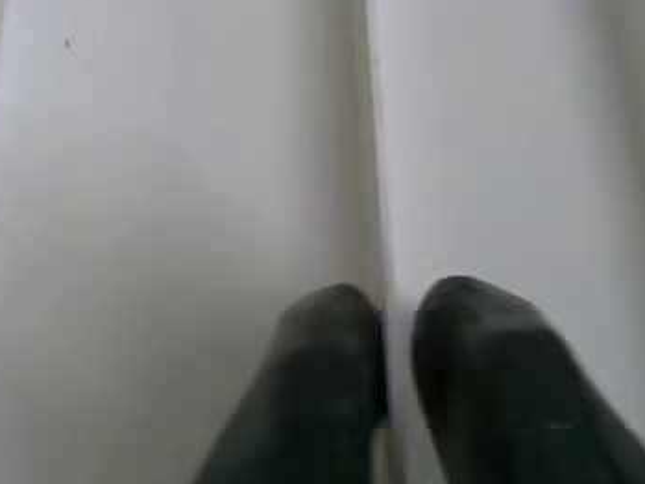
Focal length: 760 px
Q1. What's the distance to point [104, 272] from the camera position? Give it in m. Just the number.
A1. 0.127

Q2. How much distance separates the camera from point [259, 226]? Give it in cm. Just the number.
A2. 12.5

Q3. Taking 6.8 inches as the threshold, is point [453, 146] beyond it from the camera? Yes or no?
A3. no

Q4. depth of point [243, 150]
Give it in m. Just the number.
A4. 0.134

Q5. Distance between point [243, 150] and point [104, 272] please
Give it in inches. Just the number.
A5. 1.3

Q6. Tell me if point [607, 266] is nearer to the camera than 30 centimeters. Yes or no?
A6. yes

